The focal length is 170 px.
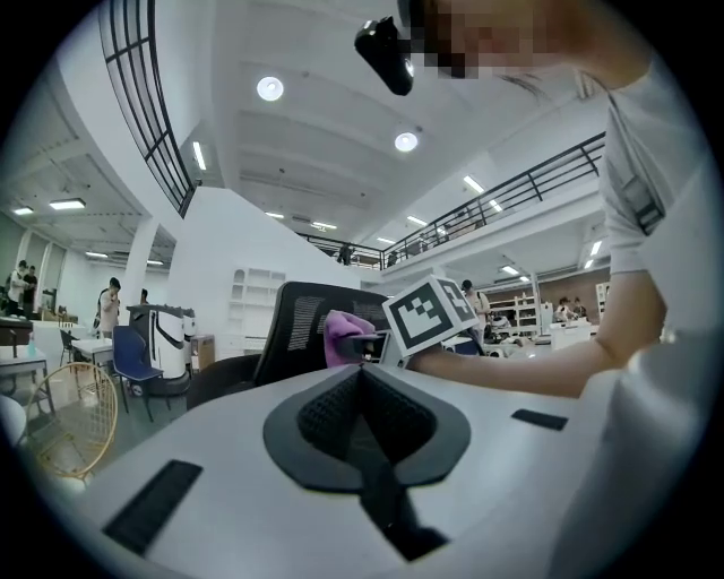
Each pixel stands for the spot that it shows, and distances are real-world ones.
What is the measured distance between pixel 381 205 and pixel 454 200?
2754mm

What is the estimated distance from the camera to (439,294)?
0.521ft

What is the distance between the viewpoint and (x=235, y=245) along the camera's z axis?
265.9 centimetres

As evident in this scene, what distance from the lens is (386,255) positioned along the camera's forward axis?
6481 mm

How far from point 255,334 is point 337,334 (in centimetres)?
301.8

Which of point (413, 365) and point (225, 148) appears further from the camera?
point (225, 148)

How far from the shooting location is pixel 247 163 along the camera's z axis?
4.35 metres

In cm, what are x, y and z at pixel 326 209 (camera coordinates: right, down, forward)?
(-142.7, -315.6, 688.5)

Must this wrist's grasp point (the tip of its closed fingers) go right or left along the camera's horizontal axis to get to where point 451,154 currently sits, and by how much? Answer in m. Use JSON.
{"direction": "right", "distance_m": 2.459}

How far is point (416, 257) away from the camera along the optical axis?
4418 mm

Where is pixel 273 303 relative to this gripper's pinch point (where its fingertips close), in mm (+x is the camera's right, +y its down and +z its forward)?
(-1516, 301, 2663)

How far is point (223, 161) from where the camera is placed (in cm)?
320.5

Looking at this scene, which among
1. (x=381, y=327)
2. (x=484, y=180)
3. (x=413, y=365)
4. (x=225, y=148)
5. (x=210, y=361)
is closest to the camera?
(x=413, y=365)

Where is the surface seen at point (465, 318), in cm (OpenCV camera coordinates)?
(10.7, 3.5, 15.4)

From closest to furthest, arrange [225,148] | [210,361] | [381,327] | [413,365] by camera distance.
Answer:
[413,365], [381,327], [210,361], [225,148]

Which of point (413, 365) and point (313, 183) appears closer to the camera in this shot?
point (413, 365)

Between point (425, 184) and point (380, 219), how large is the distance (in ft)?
7.93

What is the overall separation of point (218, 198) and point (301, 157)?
3.13 meters

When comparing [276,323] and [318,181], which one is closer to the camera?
[276,323]

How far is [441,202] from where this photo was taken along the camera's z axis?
5700 millimetres

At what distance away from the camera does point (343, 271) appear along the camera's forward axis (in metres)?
3.73

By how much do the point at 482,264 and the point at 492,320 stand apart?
5.565 feet

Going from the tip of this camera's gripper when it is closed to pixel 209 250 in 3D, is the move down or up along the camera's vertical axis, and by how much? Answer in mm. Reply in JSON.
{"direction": "up", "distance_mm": 637}

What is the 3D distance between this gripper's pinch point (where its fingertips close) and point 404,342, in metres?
0.07

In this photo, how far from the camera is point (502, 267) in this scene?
3.79 m

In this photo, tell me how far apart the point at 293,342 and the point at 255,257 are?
3185 millimetres

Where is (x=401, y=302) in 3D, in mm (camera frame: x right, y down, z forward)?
(45, 21, 181)
